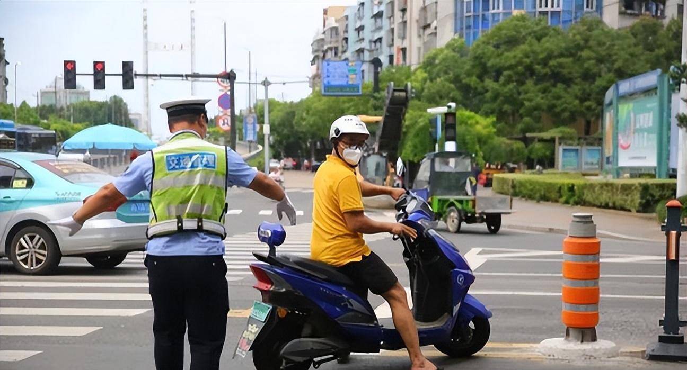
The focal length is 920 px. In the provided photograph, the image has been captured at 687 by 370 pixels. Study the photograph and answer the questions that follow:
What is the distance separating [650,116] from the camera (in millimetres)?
30406

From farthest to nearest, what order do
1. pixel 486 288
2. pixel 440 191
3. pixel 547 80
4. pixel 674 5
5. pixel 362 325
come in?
pixel 674 5
pixel 547 80
pixel 440 191
pixel 486 288
pixel 362 325

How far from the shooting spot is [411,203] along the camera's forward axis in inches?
247

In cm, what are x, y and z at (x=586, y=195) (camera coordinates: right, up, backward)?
(788, -34, -3003)

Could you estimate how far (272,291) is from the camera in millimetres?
5879

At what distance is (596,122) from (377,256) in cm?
6117

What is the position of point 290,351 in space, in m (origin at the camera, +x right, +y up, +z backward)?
(-0.34, -1.07, -5.91)

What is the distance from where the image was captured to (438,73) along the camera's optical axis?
2623 inches

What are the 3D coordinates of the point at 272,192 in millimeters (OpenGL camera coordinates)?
(-392, -44, -5074)

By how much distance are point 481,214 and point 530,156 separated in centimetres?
4084

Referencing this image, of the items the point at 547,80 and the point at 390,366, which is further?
the point at 547,80

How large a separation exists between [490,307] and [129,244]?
475 centimetres

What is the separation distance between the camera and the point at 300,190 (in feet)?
166

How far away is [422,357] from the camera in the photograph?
20.5ft

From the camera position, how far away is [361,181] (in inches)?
261

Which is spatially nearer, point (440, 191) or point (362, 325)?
point (362, 325)

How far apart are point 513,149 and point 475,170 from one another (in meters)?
37.0

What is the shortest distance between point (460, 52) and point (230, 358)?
6456 centimetres

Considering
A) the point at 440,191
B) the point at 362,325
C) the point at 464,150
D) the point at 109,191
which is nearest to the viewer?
the point at 109,191

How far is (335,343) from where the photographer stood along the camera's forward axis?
6094 millimetres

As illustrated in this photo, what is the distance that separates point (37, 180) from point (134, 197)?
1285 millimetres

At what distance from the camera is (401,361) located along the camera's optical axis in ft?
23.0

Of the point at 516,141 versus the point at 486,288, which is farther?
the point at 516,141
